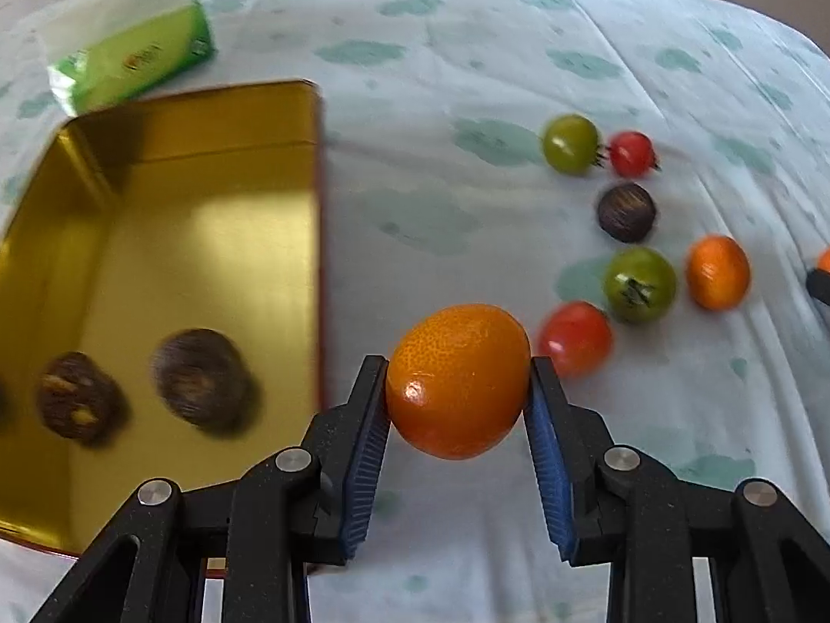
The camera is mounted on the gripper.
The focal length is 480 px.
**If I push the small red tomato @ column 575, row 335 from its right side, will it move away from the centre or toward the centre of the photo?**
toward the centre

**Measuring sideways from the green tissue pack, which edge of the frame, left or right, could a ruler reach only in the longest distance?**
right

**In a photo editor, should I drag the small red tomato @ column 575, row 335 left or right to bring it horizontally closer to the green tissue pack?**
left

